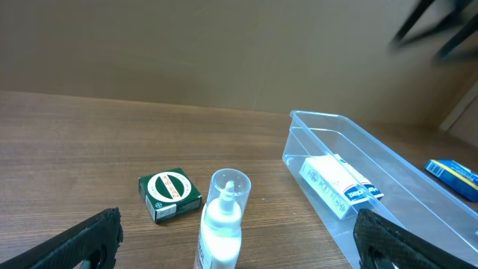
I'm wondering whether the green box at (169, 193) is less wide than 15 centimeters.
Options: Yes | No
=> Yes
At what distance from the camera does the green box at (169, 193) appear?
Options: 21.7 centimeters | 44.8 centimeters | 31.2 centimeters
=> 31.2 centimeters
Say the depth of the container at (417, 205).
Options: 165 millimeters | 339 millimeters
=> 339 millimeters
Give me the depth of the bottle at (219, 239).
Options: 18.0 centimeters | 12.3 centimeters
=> 18.0 centimeters
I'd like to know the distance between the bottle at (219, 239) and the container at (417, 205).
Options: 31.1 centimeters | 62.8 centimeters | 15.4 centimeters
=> 31.1 centimeters
